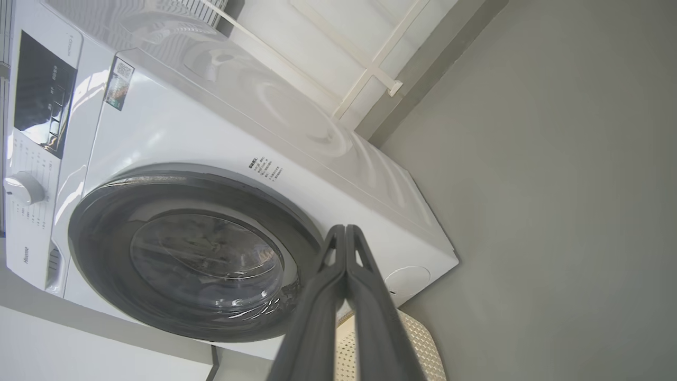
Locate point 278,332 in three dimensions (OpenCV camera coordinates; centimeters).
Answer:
(-13.2, 32.5, 57.8)

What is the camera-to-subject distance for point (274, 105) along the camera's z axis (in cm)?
49.7

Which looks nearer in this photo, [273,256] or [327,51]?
[273,256]

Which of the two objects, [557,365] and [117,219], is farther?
[117,219]

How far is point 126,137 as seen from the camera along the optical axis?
1.156ft

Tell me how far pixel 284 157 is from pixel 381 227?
21.4cm

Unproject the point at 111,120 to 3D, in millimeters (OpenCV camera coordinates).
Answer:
(-307, -94, 341)

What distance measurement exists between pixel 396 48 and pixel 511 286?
3.358ft

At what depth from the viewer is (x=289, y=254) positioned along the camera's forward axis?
45.4 centimetres

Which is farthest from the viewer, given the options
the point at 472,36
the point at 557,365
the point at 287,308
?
the point at 472,36

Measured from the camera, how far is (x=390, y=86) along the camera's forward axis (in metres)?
1.08

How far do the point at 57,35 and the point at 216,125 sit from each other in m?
0.21

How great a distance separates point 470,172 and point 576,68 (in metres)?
0.31

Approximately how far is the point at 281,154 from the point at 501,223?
45.2 cm

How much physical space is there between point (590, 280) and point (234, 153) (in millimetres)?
546

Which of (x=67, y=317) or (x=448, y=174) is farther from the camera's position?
(x=67, y=317)

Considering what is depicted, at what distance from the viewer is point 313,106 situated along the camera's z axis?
669 millimetres

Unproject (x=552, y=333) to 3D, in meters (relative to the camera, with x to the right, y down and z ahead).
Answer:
(0.315, 0.210, 0.356)

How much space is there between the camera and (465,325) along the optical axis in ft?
1.55

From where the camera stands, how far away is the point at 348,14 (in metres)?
0.97

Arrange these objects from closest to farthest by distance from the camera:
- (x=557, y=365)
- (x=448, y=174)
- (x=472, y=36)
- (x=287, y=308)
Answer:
(x=557, y=365)
(x=287, y=308)
(x=448, y=174)
(x=472, y=36)

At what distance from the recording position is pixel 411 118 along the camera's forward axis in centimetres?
103.4

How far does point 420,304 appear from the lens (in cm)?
58.4
